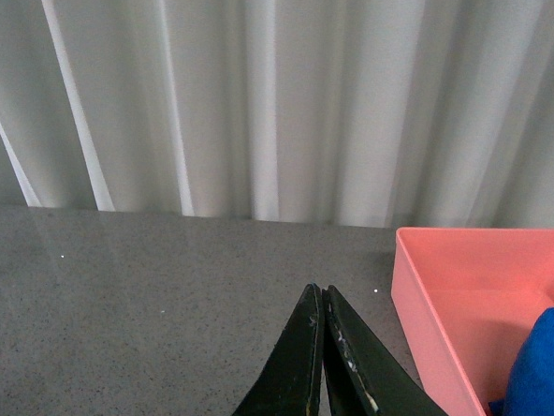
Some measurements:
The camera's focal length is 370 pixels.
* **point (x=433, y=20) depth value:** 50.0 centimetres
* **z offset point (x=285, y=150) from point (x=240, y=393):** 22.2 centimetres
* **camera range gap point (x=286, y=204) over point (x=293, y=32):** 15.2 centimetres
* **sensor-to-point (x=357, y=261) distance:** 58.0 centimetres
* **camera depth of point (x=4, y=41):** 58.1 centimetres
* **point (x=240, y=393) → point (x=433, y=20) length:** 52.6 centimetres
